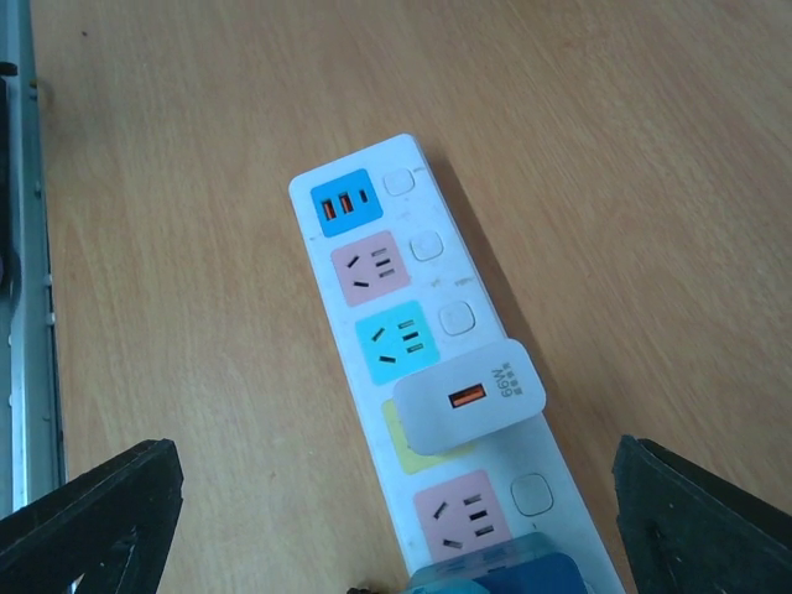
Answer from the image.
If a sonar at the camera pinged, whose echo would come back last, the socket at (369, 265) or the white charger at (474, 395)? The socket
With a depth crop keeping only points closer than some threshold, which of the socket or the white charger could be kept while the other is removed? The white charger
